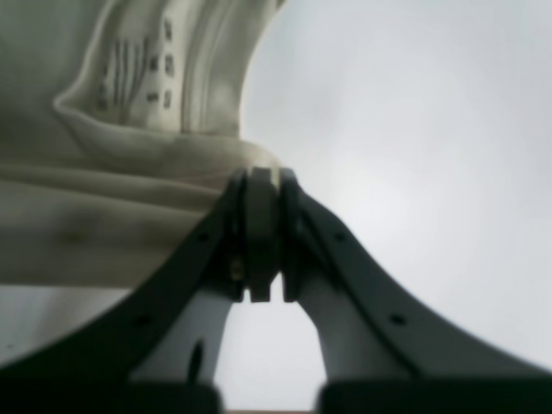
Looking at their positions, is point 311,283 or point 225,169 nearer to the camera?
point 311,283

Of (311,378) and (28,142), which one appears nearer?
(28,142)

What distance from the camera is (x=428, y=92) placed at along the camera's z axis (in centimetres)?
17.8

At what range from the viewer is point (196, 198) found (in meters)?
0.134

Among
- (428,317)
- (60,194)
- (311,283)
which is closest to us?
(428,317)

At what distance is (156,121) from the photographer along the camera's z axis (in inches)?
5.05

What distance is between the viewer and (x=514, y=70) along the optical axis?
0.183m

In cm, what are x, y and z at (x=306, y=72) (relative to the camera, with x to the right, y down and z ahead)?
(1.6, -6.9, 16.3)

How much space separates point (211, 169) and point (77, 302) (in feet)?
0.324

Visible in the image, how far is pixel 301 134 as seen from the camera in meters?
0.168

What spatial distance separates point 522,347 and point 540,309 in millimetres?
30

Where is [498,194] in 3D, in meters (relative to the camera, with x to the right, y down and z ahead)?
(0.140, -0.008, 0.199)

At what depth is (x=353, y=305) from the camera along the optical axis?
0.064 metres

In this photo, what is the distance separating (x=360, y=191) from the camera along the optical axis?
18.3 cm

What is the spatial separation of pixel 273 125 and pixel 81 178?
0.092 metres

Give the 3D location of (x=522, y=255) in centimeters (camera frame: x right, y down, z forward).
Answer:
(16.5, 3.3, 21.1)

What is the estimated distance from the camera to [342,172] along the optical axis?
0.178 meters

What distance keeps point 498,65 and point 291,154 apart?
0.131m

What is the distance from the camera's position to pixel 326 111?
0.169 meters

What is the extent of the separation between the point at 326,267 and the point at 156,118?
3.71 inches

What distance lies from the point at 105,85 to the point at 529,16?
0.226 metres

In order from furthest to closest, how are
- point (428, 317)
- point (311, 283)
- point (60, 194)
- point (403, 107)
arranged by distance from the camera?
point (403, 107) > point (60, 194) > point (311, 283) > point (428, 317)
